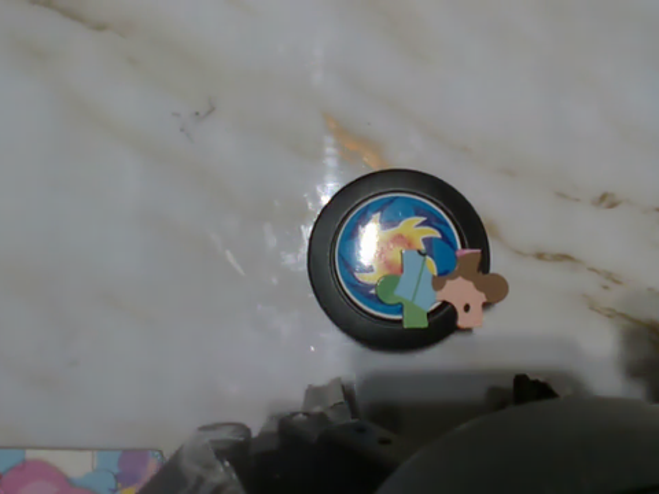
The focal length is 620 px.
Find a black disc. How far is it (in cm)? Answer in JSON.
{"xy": [398, 212], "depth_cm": 24.8}
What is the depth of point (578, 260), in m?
0.271
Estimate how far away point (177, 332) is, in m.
0.277
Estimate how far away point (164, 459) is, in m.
0.272
